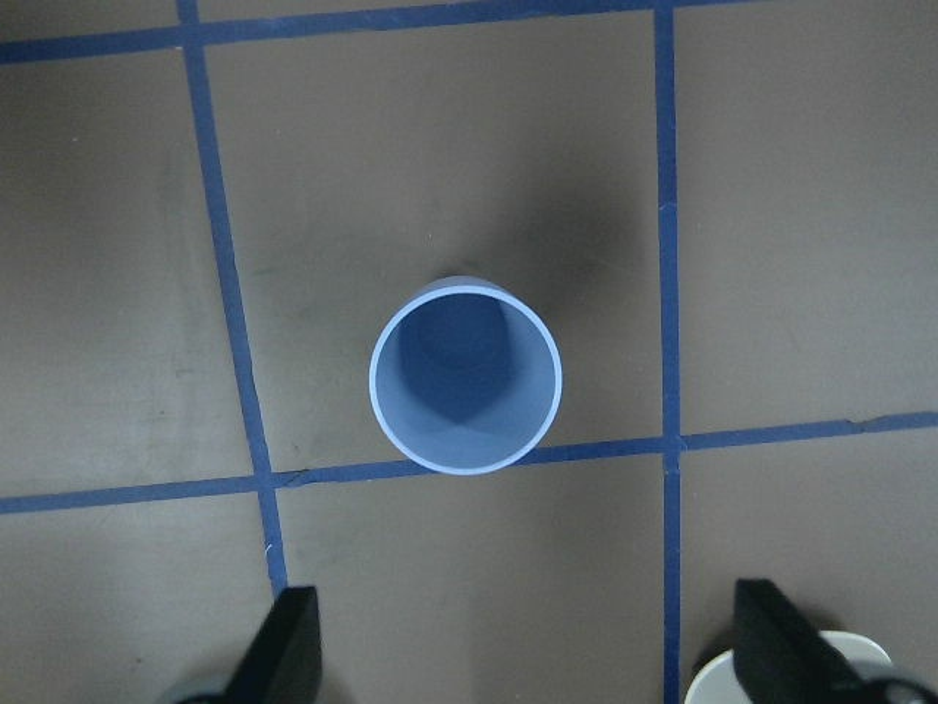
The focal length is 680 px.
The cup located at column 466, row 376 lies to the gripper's left.
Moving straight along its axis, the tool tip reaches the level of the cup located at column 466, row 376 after 8.8 in.
